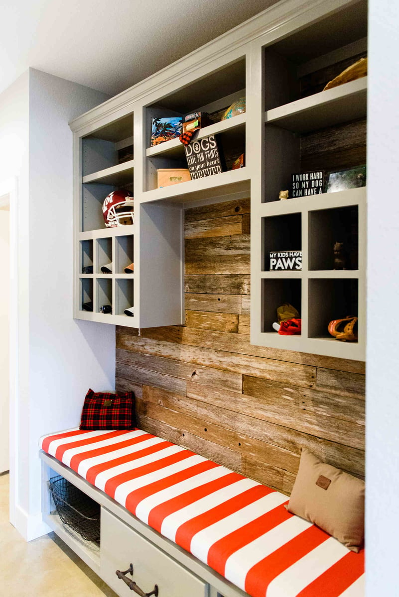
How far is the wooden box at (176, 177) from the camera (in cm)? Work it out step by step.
Edges: (157, 178), (191, 177)
Physical span ~ 16.0 cm
Span in the image = sqrt((191 - 157)**2 + (178 - 177)**2) = 34 px
Focal length ~ 420 px
Distance = focal length * physical span / span in the image = 420 * 16.0 / 34 = 197.6 cm
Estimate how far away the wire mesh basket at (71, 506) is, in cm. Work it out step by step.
Edges: (50, 478), (98, 543)
Physical span ~ 46.5 cm
Span in the image = sqrt((98 - 50)**2 + (543 - 478)**2) = 81 px
Distance = focal length * physical span / span in the image = 420 * 46.5 / 81 = 241.1 cm
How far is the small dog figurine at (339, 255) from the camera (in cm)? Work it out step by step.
Edges: (338, 241), (340, 269)
Physical span ~ 9.3 cm
Span in the image = sqrt((340 - 338)**2 + (269 - 241)**2) = 28 px
Distance = focal length * physical span / span in the image = 420 * 9.3 / 28 = 139.5 cm
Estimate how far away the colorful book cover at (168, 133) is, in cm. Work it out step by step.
Edges: (151, 131), (182, 131)
Physical span ~ 14.9 cm
Span in the image = 182 - 151 = 31 px
Distance = focal length * physical span / span in the image = 420 * 14.9 / 31 = 201.9 cm
